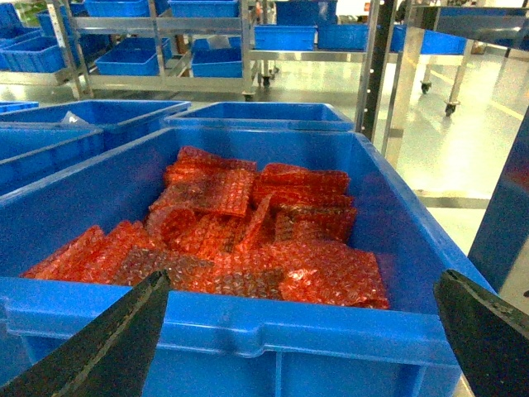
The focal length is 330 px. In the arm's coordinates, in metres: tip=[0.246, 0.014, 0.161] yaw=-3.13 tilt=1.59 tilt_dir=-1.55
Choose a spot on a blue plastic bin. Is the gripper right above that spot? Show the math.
Blue plastic bin: pixel (226, 346)
Where the gripper would land: (293, 370)
Error right in the picture ≈ -0.028 m
Error up in the picture ≈ 0.018 m
Picture right, in the arm's axes = (cos(yaw), sin(yaw)) = (cos(-3.13), sin(-3.13)) = (-1.000, -0.012)
Picture up, in the arm's axes = (-sin(yaw), cos(yaw)) = (0.012, -1.000)
Move = error right × picture right + error up × picture up = -0.028 × (-1.000, -0.012) + 0.018 × (0.012, -1.000) = (0.028, -0.018) m
Target = tip + move = (0.246, 0.014) + (0.028, -0.018) = (0.274, -0.004) m
Length of the move = √(0.028² + (-0.018)²) = 0.033 m
Lined up (within 0.02 m)? 0.033 ≥ 0.02, so no
